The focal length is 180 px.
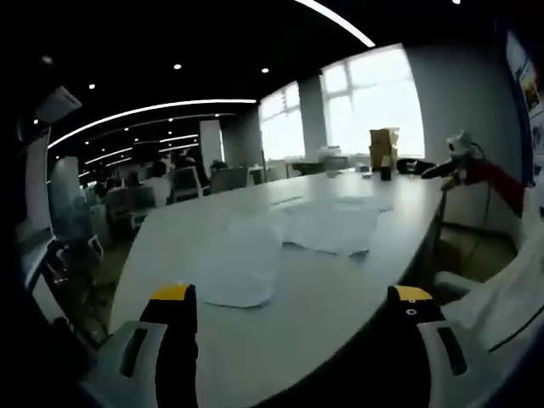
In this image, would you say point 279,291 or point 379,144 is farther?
point 379,144

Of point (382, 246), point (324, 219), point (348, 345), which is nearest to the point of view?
point (348, 345)

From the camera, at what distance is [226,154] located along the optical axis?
6413 mm

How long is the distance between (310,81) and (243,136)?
3.311 meters

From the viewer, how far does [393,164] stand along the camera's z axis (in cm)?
160.5

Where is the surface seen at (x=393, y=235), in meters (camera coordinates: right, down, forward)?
(0.251, 0.074, 0.369)

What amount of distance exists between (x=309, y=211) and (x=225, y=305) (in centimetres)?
44.7

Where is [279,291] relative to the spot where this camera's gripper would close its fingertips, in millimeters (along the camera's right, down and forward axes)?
(-11, 82, 124)

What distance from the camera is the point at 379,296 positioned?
8.17 inches

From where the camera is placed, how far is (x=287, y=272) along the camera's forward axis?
29.5cm

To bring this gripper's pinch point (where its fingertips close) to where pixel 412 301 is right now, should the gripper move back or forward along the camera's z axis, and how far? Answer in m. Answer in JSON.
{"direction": "back", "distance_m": 0.046}

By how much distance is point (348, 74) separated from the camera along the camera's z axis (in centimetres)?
233.1

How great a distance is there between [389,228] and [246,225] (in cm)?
40.7

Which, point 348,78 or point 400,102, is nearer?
point 400,102

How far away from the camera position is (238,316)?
0.200m

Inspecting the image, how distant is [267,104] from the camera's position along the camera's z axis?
14.126 ft

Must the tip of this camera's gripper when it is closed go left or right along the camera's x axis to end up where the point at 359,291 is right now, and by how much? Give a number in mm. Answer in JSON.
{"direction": "right", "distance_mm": 107}

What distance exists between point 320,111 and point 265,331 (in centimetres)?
346.9

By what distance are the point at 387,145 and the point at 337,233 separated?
154.2cm

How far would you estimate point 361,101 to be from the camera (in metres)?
2.344

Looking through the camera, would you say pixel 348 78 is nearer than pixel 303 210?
No

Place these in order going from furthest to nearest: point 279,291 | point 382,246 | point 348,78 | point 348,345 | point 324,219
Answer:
point 348,78 > point 324,219 > point 382,246 > point 279,291 > point 348,345

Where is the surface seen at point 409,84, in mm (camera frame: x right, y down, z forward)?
(1688, -1672, 1640)

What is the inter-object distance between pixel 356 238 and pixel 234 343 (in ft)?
1.083

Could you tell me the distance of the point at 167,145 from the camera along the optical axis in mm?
5157

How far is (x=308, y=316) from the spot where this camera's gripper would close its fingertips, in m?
0.120

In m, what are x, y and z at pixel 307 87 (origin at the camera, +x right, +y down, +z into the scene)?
(0.387, -2.378, 3.061)
